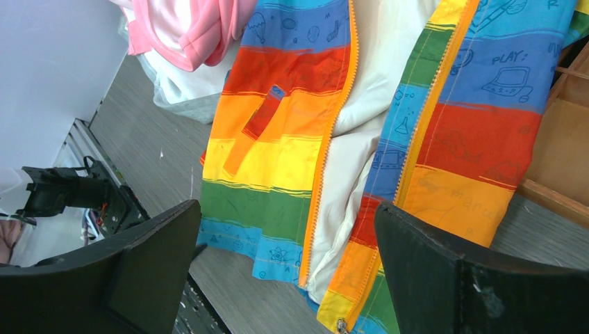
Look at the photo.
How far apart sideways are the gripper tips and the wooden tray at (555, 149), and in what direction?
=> Right: 22.7 centimeters.
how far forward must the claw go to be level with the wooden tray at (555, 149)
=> 9.2 centimeters.
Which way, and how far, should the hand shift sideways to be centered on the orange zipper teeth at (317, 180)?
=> Right: 2.9 centimeters.
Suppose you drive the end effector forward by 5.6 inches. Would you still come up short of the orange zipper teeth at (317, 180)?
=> No.
